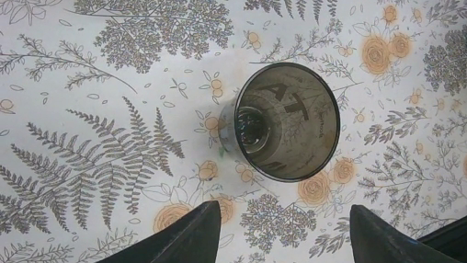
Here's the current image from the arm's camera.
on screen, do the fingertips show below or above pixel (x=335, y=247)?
Above.

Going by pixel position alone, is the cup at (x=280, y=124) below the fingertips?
No.

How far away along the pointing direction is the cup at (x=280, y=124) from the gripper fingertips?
6.9 in.

